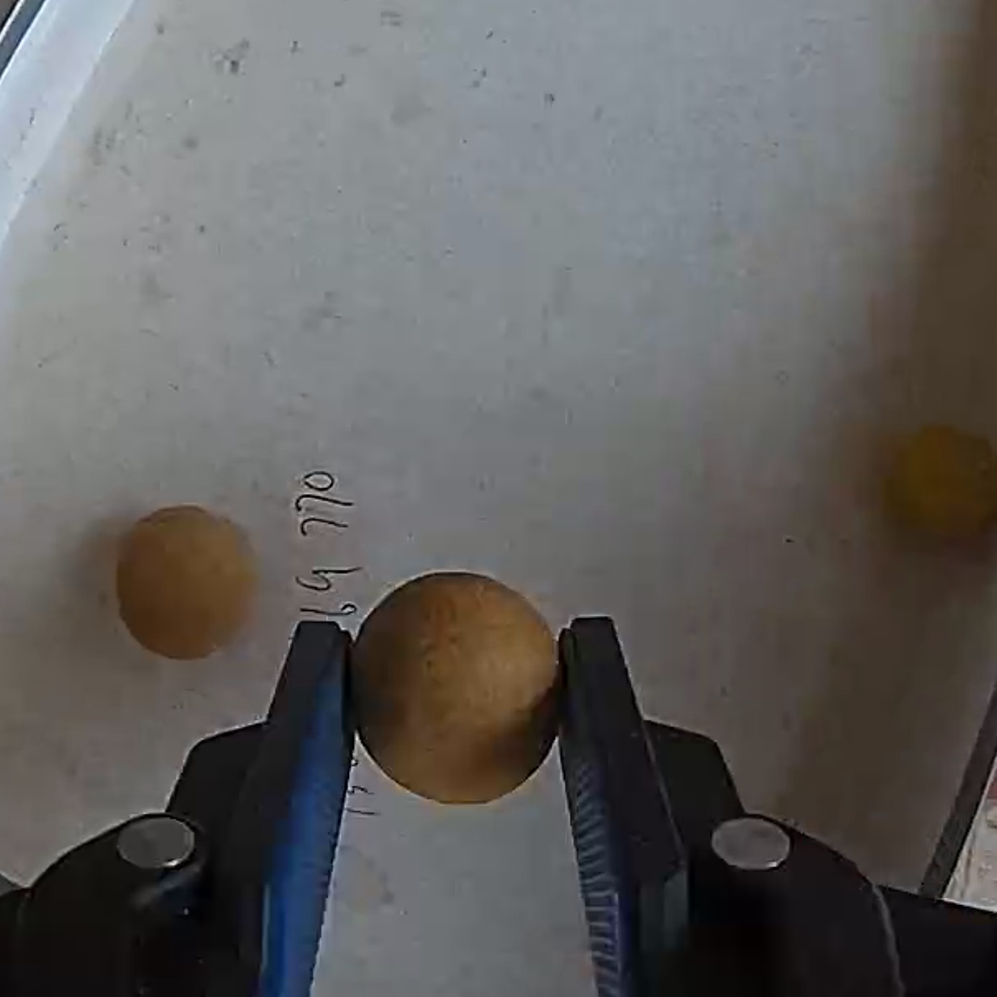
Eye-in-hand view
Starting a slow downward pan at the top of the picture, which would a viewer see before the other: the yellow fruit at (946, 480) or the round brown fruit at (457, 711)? The yellow fruit.
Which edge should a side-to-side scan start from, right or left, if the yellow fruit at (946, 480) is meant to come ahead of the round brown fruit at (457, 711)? Right.
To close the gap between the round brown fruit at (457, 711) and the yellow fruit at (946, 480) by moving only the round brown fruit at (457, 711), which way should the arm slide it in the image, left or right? Right.
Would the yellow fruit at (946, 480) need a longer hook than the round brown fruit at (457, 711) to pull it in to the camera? Yes.
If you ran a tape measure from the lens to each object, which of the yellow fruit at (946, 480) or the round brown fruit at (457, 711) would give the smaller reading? The round brown fruit.
